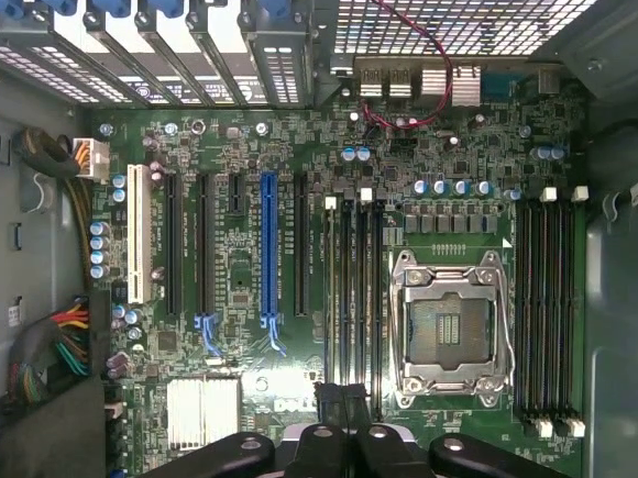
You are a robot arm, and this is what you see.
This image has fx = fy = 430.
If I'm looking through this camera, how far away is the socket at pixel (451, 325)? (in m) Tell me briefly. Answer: Looking through the camera, the socket at pixel (451, 325) is about 0.281 metres away.
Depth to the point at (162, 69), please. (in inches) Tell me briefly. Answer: The point at (162, 69) lies at roughly 8.5 inches from the camera.
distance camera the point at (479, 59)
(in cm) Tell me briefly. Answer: In camera coordinates, the point at (479, 59) has a depth of 24.6 centimetres.
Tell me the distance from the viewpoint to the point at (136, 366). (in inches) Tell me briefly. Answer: In this image, the depth of the point at (136, 366) is roughly 11.1 inches.
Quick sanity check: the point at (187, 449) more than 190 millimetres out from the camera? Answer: Yes.
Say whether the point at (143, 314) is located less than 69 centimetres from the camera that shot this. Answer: Yes.
